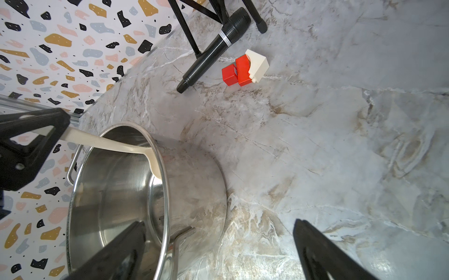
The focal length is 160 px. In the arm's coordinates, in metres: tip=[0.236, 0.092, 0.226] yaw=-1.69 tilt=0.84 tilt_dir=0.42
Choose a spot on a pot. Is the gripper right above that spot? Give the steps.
Pot: pixel (119, 194)
Where the gripper would land: (283, 196)
Offset right in the picture ~ -0.324 m
Offset up in the picture ~ -0.008 m
Picture right, in the arm's axes = (cos(yaw), sin(yaw)) = (cos(-1.69), sin(-1.69)) = (-0.119, -0.993)
Picture up, in the arm's axes = (-sin(yaw), cos(yaw)) = (0.993, -0.119)
Move = offset right * picture right + offset up * picture up = -0.324 * (-0.119, -0.993) + (-0.008) * (0.993, -0.119) = (0.031, 0.323) m
New position = tip + move = (0.236, 0.092) + (0.031, 0.323) = (0.267, 0.415) m
Distance to move = sqrt(0.031**2 + 0.323**2) = 0.324 m
Lined up (within 0.02 m)? 0.324 >= 0.02, so no
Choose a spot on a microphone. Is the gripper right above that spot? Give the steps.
Microphone: pixel (234, 27)
Where the gripper would land: (283, 196)
Offset right in the picture ~ -0.067 m
Offset up in the picture ~ 0.327 m
Picture right, in the arm's axes = (cos(yaw), sin(yaw)) = (cos(-1.69), sin(-1.69)) = (-0.119, -0.993)
Picture up, in the arm's axes = (-sin(yaw), cos(yaw)) = (0.993, -0.119)
Move = offset right * picture right + offset up * picture up = -0.067 * (-0.119, -0.993) + 0.327 * (0.993, -0.119) = (0.333, 0.028) m
New position = tip + move = (0.236, 0.092) + (0.333, 0.028) = (0.569, 0.120) m
Distance to move = sqrt(0.333**2 + 0.028**2) = 0.334 m
Lined up (within 0.02 m)? 0.334 >= 0.02, so no
